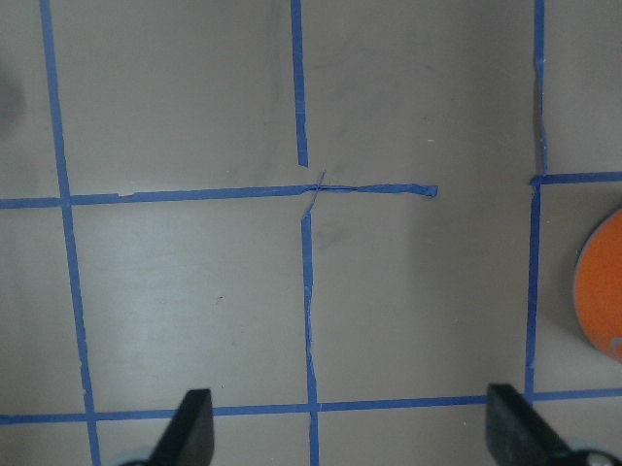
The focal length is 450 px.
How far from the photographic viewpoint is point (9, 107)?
1.462 ft

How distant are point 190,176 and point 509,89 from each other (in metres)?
0.33

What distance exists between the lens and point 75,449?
499 millimetres

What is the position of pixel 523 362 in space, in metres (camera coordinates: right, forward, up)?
(0.229, 0.489, -0.139)

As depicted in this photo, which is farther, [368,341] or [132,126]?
[368,341]

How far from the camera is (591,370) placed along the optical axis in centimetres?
49.2

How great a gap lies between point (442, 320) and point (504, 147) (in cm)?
19.1

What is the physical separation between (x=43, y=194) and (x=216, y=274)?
0.19 metres

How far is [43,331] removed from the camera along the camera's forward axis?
1.571 feet

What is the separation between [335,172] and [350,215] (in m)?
0.05

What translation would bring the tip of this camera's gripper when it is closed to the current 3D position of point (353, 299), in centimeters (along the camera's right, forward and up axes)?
(3.1, 31.7, -1.1)

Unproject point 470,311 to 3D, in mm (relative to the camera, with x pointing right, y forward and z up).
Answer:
(169, 481, -82)

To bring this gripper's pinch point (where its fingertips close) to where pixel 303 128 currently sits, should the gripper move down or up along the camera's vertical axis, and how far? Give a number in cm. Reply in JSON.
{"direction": "up", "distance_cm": 16.4}

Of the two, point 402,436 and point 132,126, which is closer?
point 132,126

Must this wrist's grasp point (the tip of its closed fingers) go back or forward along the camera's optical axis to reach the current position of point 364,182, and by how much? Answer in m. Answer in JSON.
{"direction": "forward", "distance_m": 0.299}

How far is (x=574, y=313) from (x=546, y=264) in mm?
64

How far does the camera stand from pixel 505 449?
0.13 m

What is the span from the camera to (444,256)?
0.47 m

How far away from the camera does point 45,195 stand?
0.46m

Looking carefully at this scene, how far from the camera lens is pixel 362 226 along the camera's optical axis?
0.47 meters

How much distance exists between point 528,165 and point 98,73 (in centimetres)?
43.8

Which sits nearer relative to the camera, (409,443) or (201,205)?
(201,205)

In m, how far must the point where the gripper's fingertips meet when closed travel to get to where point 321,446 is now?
0.38

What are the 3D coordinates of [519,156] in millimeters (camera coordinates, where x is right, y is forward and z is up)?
(210, 457, 79)

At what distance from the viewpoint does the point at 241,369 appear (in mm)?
487
